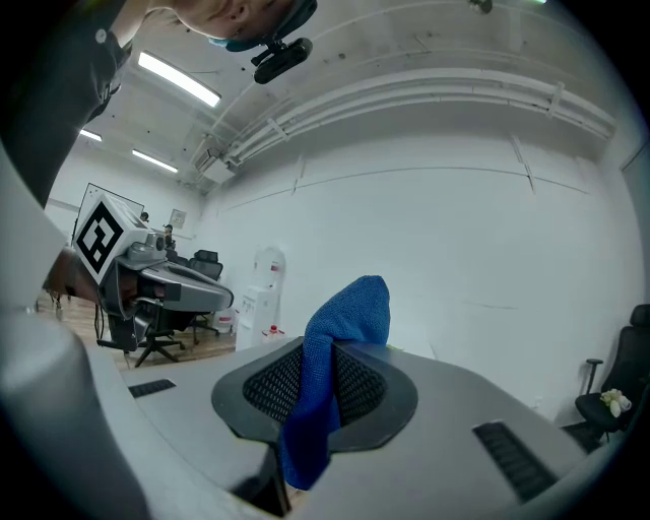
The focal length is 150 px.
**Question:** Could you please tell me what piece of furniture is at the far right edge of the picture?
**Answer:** A black office chair.

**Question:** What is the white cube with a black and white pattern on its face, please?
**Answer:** A cube-shaped visual marker.

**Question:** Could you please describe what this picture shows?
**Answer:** A wide-angle view from a gripper shows a blue cloth held in its dark jaws, with a white-walled room, office chairs, a water dispenser and part of a person in a cap beyond.

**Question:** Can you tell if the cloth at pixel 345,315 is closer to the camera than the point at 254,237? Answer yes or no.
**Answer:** yes

